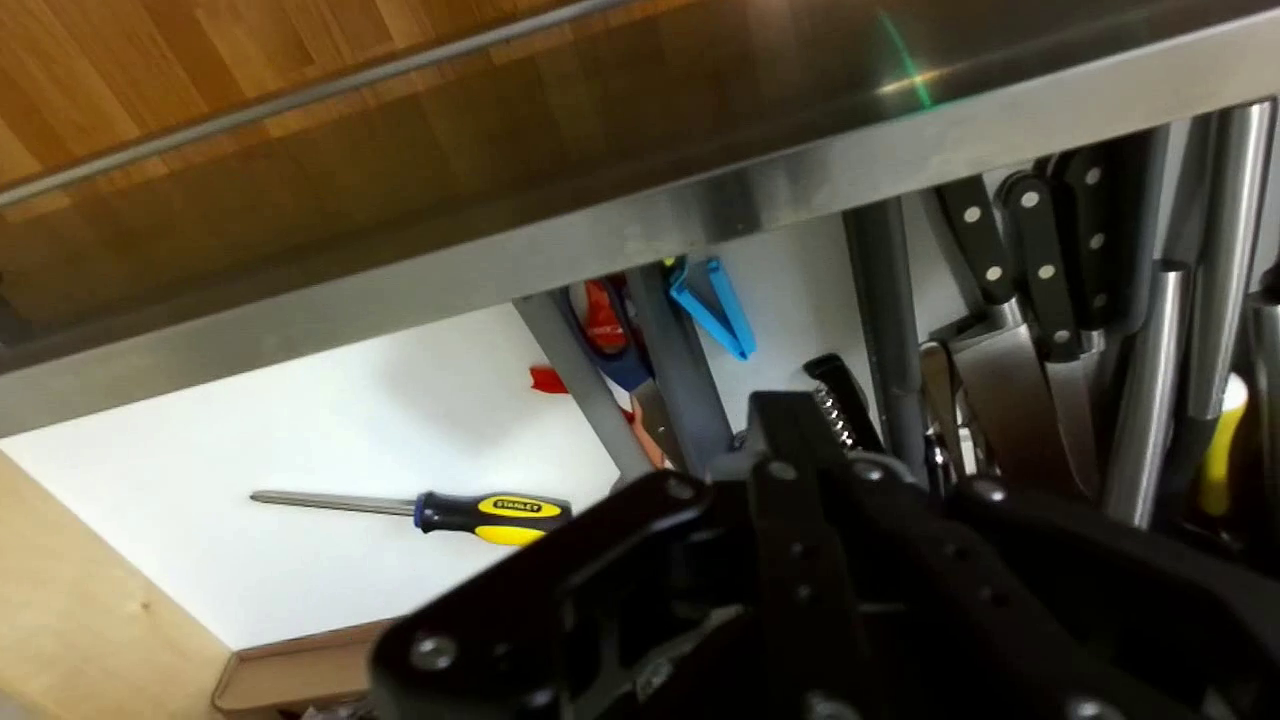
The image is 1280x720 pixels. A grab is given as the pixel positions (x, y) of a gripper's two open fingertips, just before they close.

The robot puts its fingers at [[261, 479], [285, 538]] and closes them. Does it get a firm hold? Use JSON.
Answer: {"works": false, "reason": "slips"}

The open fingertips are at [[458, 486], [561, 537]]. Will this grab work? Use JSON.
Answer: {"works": false, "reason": "slips"}

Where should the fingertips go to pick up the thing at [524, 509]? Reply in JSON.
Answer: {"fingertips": [[433, 541], [455, 471]]}

